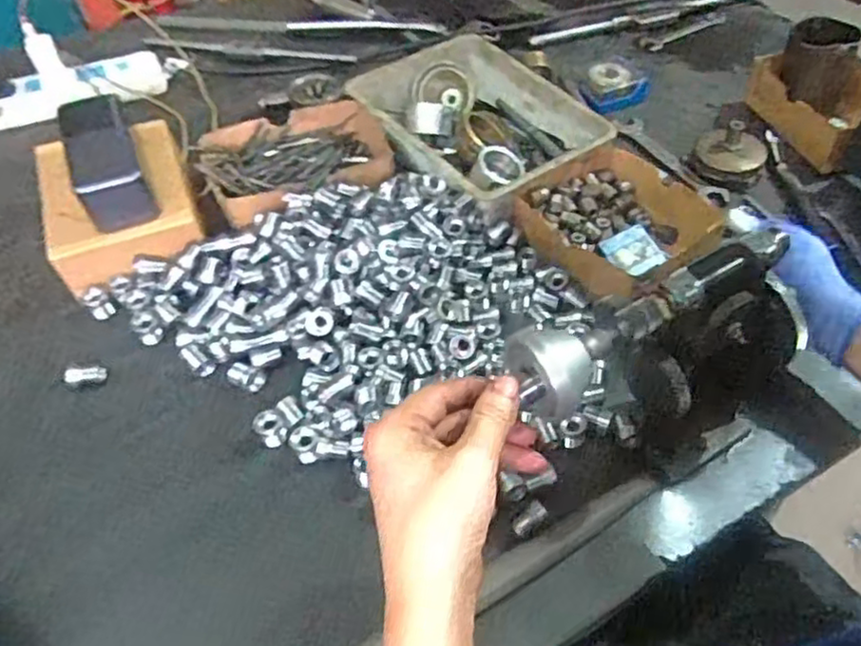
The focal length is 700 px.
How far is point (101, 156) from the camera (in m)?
0.597
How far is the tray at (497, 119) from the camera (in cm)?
72.6
